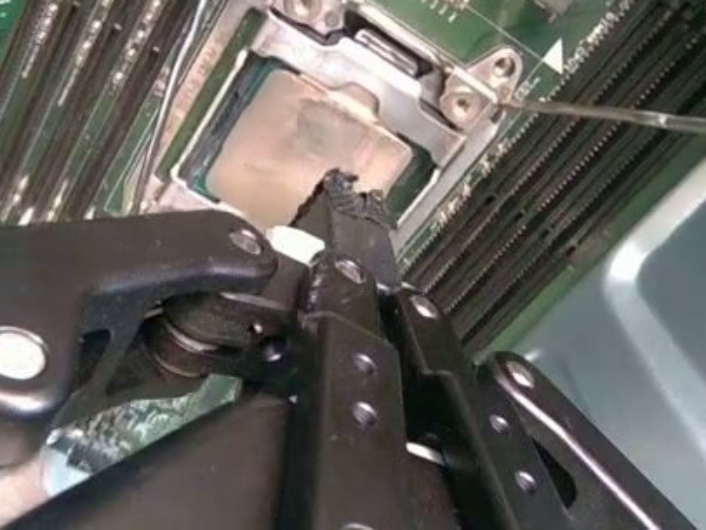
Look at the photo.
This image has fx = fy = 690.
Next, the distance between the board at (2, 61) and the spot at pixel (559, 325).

Approximately 0.169 metres.

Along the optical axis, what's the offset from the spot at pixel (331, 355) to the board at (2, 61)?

0.067 metres, approximately.

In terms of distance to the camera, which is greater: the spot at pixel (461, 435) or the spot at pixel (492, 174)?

I'd go with the spot at pixel (492, 174).

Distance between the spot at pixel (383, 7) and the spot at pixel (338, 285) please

0.081 metres

